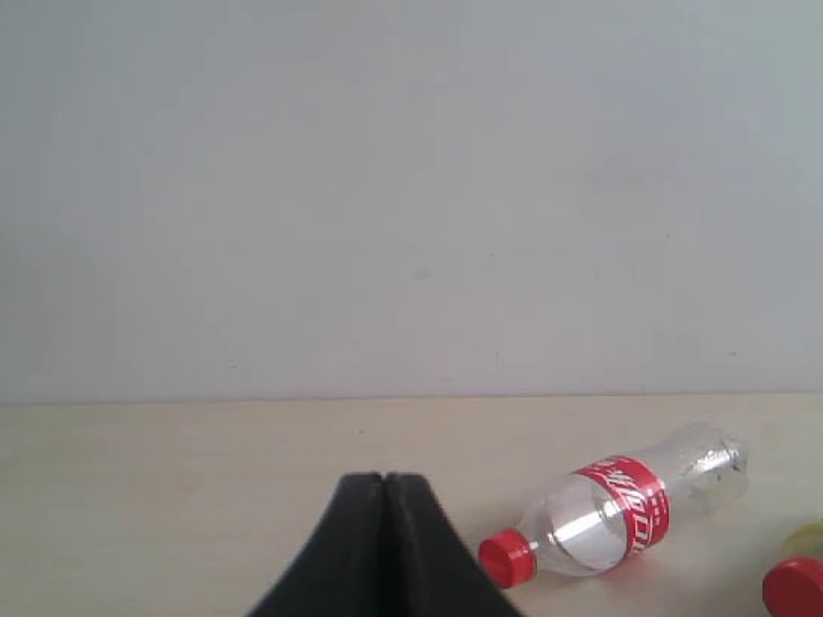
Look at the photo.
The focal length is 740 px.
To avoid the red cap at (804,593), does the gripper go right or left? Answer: left
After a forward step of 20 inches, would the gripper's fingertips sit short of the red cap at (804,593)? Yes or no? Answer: No.
